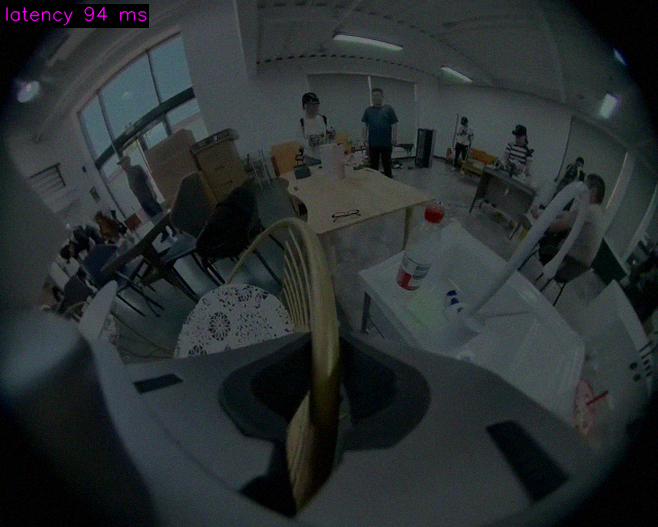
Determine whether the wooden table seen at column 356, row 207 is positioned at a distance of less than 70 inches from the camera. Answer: Yes
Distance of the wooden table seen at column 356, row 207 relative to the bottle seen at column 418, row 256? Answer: 23.7 inches
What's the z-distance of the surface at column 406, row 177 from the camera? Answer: 123.9 inches
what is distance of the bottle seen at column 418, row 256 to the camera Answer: 11.9 inches
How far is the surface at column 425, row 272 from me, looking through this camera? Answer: 12.6 inches
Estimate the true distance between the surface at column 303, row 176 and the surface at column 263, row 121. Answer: 114.1 inches
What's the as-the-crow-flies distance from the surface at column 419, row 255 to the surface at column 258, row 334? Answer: 16.6 inches
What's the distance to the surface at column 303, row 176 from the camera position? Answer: 57.2 inches
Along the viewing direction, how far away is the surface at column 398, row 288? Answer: 15.4 inches
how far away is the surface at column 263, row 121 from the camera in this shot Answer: 105.5 inches
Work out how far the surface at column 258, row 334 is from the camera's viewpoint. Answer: 13.8 inches
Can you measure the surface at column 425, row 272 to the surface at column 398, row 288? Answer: 3.6 inches
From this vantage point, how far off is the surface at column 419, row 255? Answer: 11.9 inches
